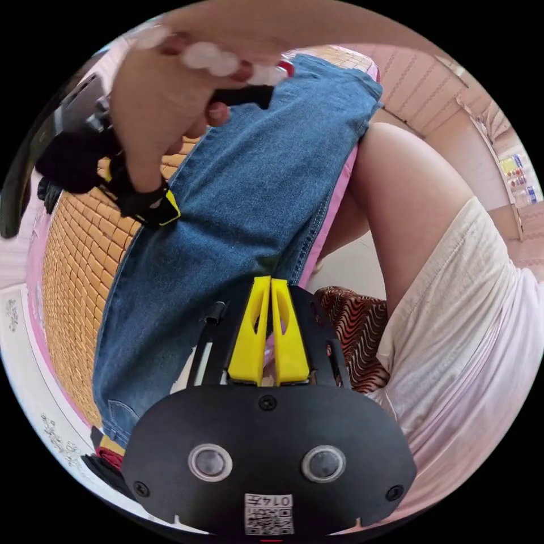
(1) Could you estimate how far pixel column 150, row 289 is from the camera? [inches]
Solution: 7
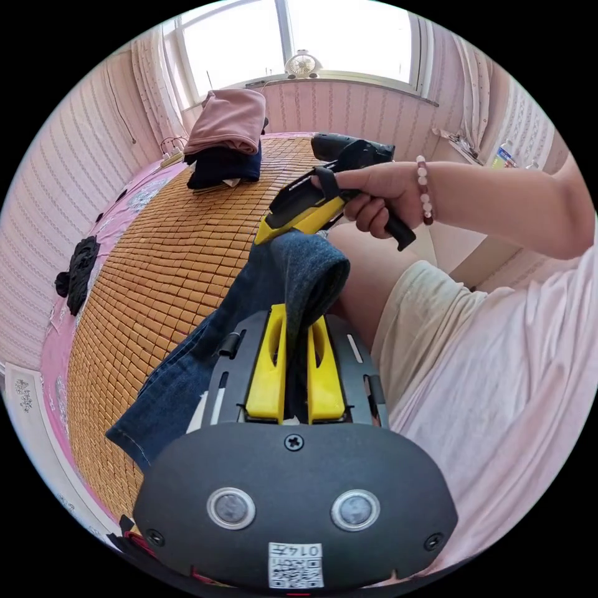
(2) Could you estimate how far pixel column 398, row 210 is from the camera? [inches]
Solution: 7
